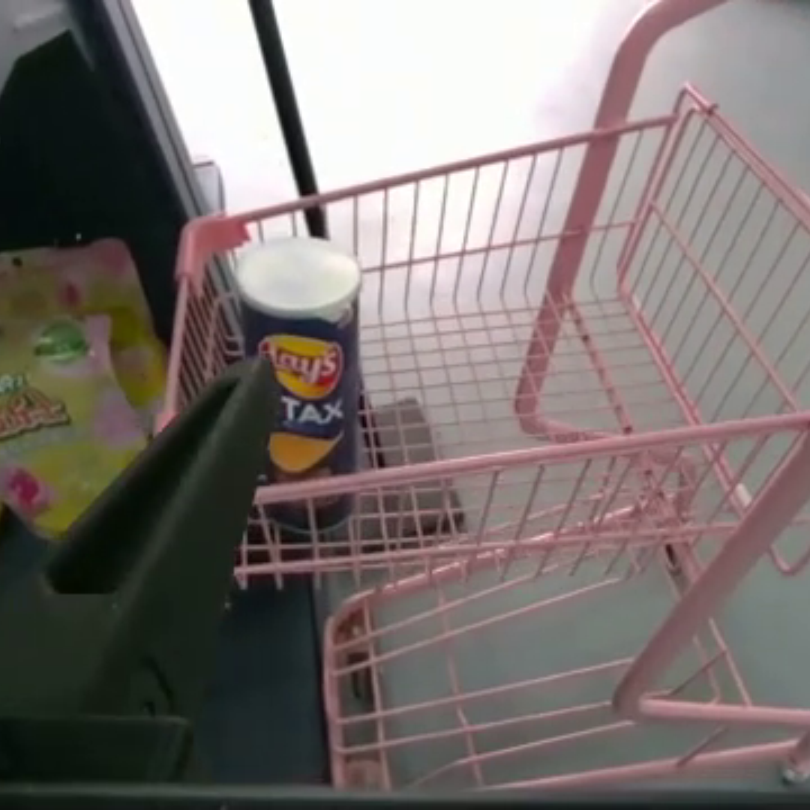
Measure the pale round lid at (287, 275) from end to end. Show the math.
True size ≈ 6.7 cm
Opposite edges: (234, 273), (360, 280)
Size in the image = √((360 − 234)² + (280 − 273)²) = 126 px
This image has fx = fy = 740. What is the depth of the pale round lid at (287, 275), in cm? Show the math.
Distance = focal length × true size / size in the image = 740 × 6.7 / 126 = 39.3 cm
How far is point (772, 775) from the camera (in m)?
0.931
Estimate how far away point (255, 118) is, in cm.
204.2
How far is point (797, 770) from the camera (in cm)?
89.8
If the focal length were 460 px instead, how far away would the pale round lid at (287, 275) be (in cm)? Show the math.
Distance = focal length × true size / size in the image = 460 × 6.7 / 126 = 24.5 cm
